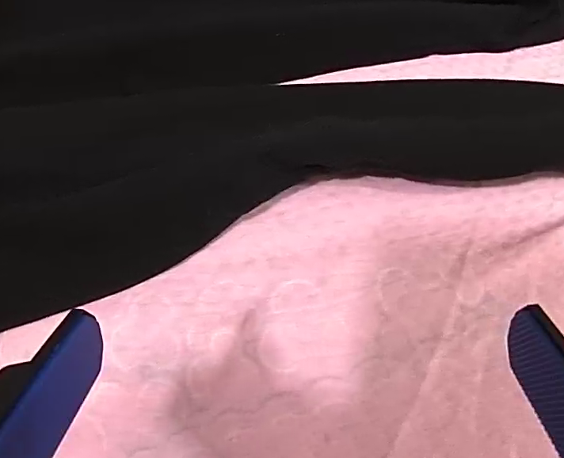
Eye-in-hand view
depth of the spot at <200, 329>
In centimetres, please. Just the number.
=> 20.7
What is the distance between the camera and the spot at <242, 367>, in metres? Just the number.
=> 0.195
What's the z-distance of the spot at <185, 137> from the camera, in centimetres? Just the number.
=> 25.3
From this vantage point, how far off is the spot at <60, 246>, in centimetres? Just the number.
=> 22.4
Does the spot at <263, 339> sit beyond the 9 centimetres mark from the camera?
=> yes
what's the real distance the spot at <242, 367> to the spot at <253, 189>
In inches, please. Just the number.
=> 3.2
